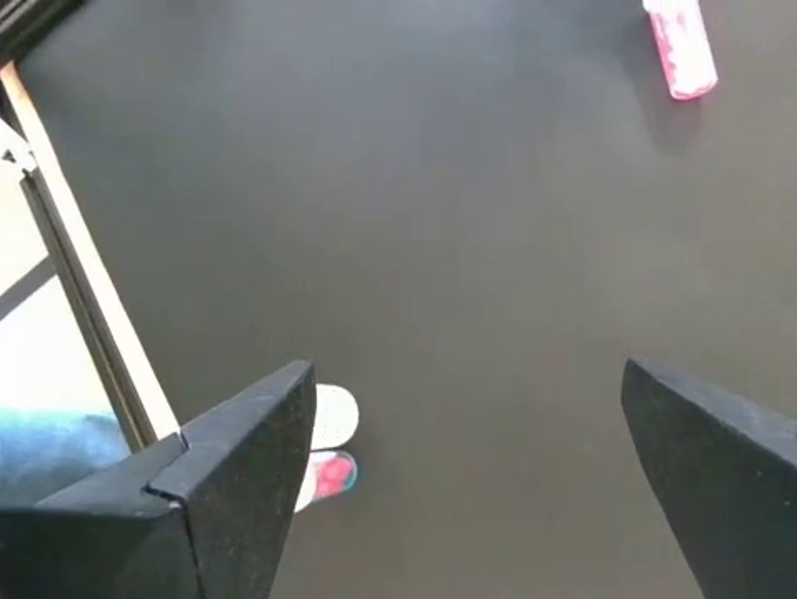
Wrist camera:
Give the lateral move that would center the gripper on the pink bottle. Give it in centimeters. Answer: right 11.6 centimeters
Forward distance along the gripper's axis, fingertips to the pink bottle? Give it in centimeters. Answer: 21.4 centimeters
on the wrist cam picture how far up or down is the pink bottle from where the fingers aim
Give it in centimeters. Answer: up 8.8 centimeters
